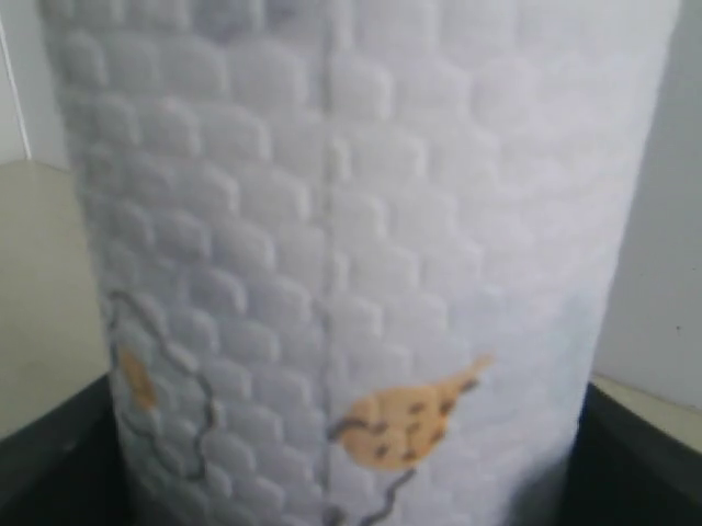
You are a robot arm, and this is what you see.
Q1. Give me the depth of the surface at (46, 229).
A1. Somewhere near 48.9 centimeters.

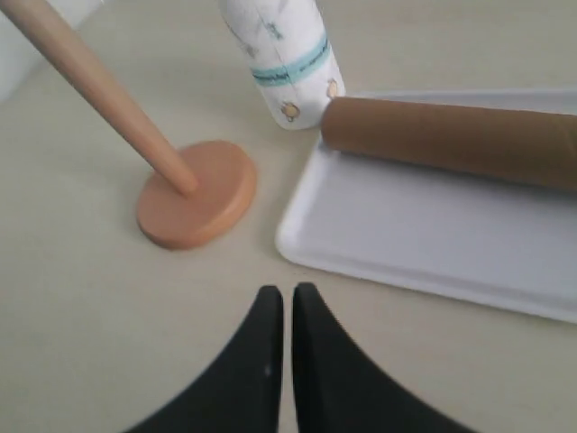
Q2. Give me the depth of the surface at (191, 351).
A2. Somewhere near 34.2 centimeters.

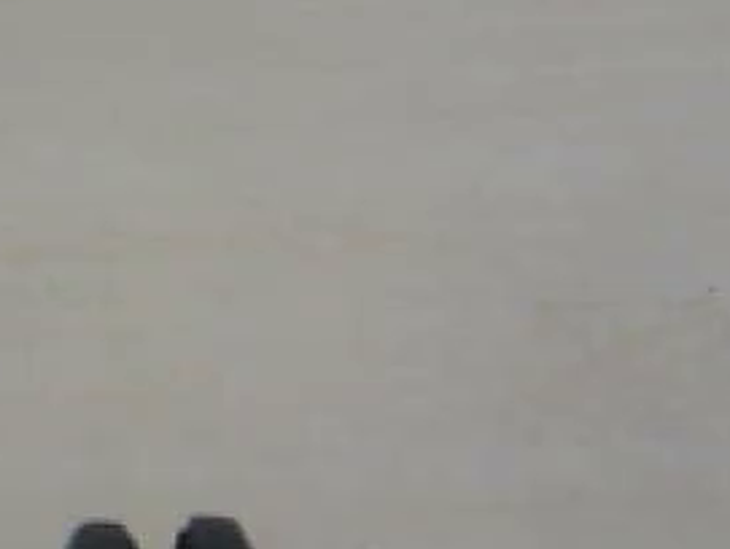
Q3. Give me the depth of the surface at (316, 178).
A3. Somewhere near 48.0 centimeters.

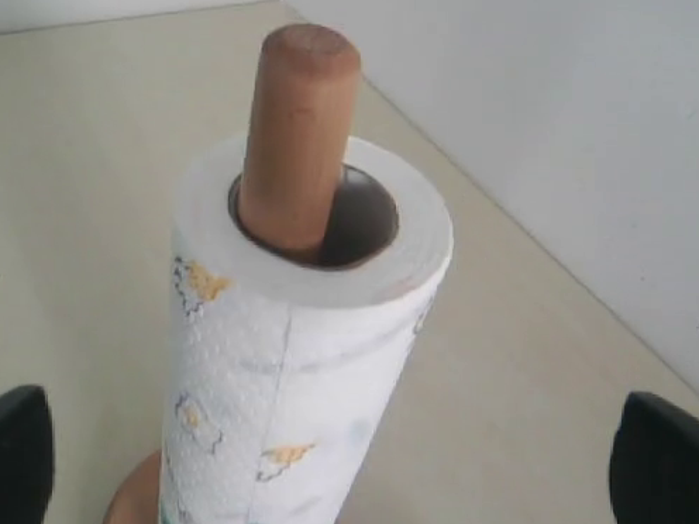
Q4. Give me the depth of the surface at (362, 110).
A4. Somewhere near 70.4 centimeters.

